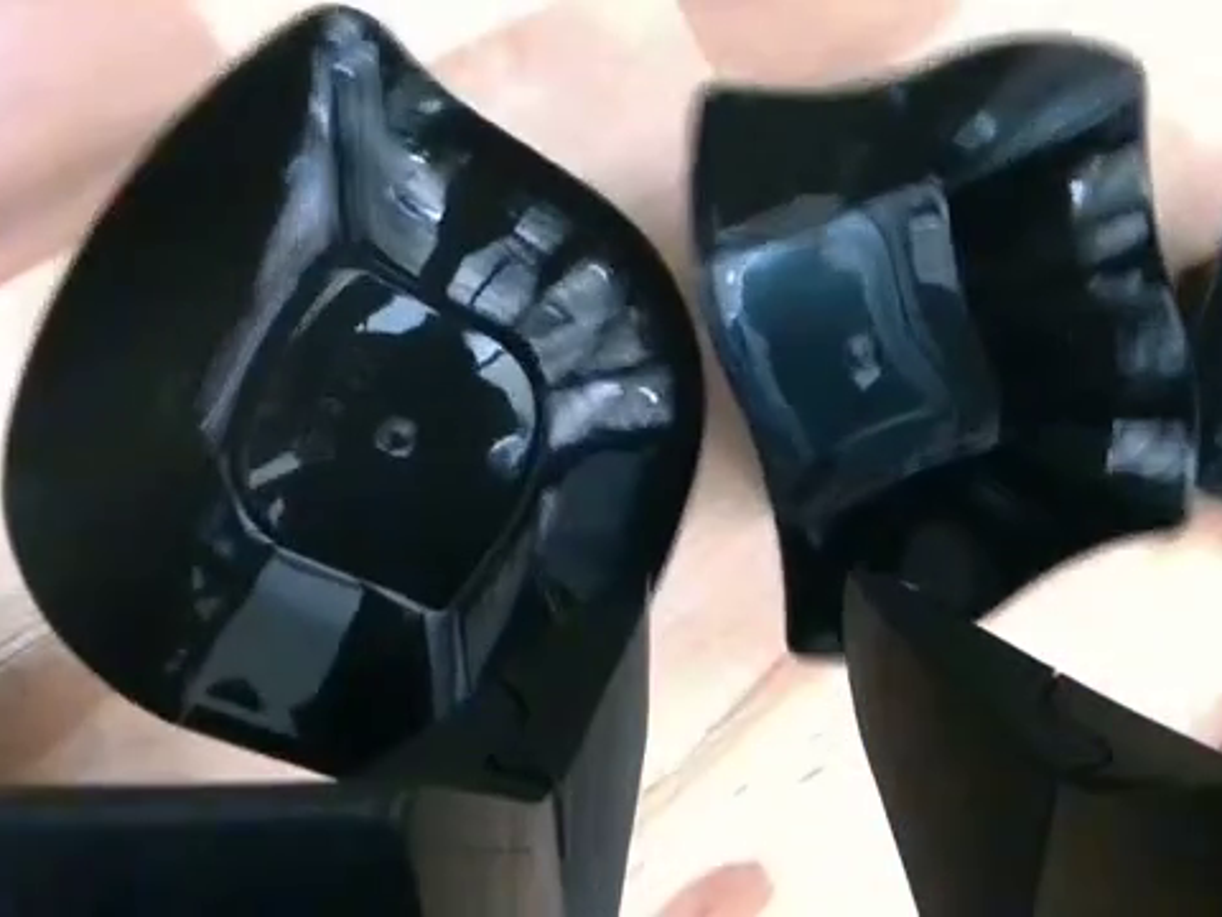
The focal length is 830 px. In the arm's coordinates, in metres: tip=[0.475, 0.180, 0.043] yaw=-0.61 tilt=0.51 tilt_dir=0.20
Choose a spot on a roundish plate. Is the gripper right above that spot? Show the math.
Roundish plate: at (347, 408)
Going straight down, the gripper lands at: (650, 563)
Error right in the image ≈ -0.051 m
Error up in the image ≈ 0.026 m
Image right, in the arm's axes = (cos(yaw), sin(yaw)) = (cos(-0.61), sin(-0.61)) = (0.820, -0.573)
Image up, in the arm's axes = (-sin(yaw), cos(yaw)) = (0.573, 0.820)
Move = error right * image right + error up * image up = -0.051 * (0.820, -0.573) + 0.026 * (0.573, 0.820) = (-0.027, 0.051) m
New position = tip + move = (0.475, 0.180) + (-0.027, 0.051) = (0.448, 0.231) m
Length of the move = sqrt((-0.027)^2 + 0.051^2) = 0.058 m
Lined up (within 0.02 m)? 0.058 >= 0.02, so no
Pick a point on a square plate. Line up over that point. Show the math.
Square plate: at (843, 345)
Going straight down, the gripper lands at: (650, 563)
Error right in the image ≈ 0.013 m
Error up in the image ≈ 0.035 m
Image right, in the arm's axes = (cos(yaw), sin(yaw)) = (cos(-0.61), sin(-0.61)) = (0.820, -0.573)
Image up, in the arm's axes = (-sin(yaw), cos(yaw)) = (0.573, 0.820)
Move = error right * image right + error up * image up = 0.013 * (0.820, -0.573) + 0.035 * (0.573, 0.820) = (0.031, 0.021) m
New position = tip + move = (0.475, 0.180) + (0.031, 0.021) = (0.506, 0.201) m
Length of the move = sqrt(0.031^2 + 0.021^2) = 0.037 m
Lined up to begin with (within 0.02 m)? 0.037 >= 0.02, so no
